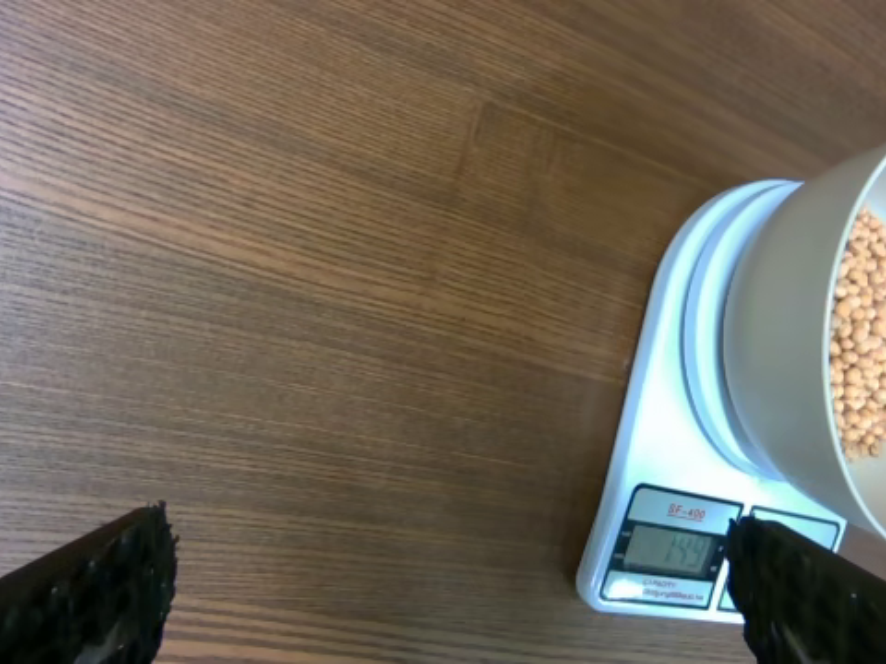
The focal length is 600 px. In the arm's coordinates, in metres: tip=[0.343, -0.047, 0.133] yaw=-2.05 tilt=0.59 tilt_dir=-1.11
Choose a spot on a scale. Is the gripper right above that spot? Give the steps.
Scale: at (693, 478)
Where the gripper would land: (326, 423)
Offset right in the picture: about 0.161 m
Offset up in the picture: about -0.029 m
Picture right, in the arm's axes = (cos(yaw), sin(yaw)) = (cos(-2.05), sin(-2.05)) = (-0.461, -0.887)
Picture up, in the arm's axes = (-sin(yaw), cos(yaw)) = (0.887, -0.461)
Move = offset right * picture right + offset up * picture up = 0.161 * (-0.461, -0.887) + (-0.029) * (0.887, -0.461) = (-0.100, -0.129) m
New position = tip + move = (0.343, -0.047) + (-0.100, -0.129) = (0.243, -0.176) m
Length of the move = sqrt((-0.100)^2 + (-0.129)^2) = 0.163 m
Lined up (within 0.02 m)? 0.163 >= 0.02, so no
